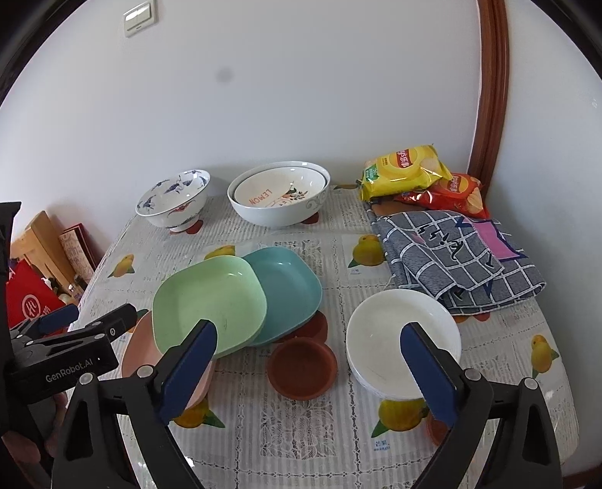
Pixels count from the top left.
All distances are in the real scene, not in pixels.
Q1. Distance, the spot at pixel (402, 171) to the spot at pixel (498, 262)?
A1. about 10 inches

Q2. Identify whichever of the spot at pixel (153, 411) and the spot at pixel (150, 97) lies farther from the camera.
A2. the spot at pixel (150, 97)

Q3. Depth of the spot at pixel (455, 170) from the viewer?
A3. about 21 inches

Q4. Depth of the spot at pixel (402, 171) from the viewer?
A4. about 16 inches

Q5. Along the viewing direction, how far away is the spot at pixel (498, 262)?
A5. about 11 inches

